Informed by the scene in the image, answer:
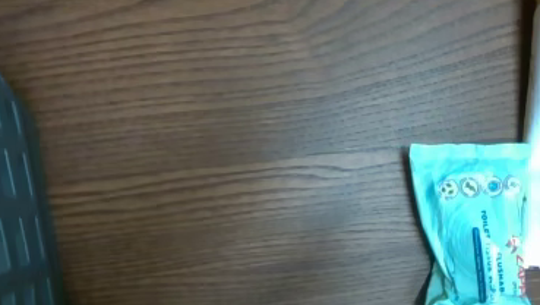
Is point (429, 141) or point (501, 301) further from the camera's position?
point (429, 141)

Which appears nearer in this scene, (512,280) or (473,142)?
(512,280)

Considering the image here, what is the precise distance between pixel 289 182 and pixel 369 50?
4.35 inches

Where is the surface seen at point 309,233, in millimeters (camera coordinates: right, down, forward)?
(28, 57, 330)

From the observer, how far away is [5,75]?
347 millimetres

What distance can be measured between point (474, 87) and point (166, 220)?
9.40 inches

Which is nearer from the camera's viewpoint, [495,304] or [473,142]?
[495,304]

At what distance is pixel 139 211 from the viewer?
0.337 meters

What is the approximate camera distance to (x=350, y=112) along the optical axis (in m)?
0.336

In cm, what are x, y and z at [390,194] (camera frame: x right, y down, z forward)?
(8.6, 3.0, 33.0)

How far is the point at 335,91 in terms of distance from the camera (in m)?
0.337

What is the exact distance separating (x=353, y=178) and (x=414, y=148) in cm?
4.8

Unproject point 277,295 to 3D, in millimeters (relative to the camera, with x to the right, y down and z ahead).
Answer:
(6, 99, 328)

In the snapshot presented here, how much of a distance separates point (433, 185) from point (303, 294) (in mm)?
117

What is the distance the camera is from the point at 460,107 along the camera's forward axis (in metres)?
0.332

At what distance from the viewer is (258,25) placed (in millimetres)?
344

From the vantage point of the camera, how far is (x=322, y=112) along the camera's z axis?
0.337 metres

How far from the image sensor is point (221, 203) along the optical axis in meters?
0.335

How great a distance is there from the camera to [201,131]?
1.114 feet

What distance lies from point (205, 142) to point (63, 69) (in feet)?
0.346

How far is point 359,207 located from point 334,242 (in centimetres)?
3.0
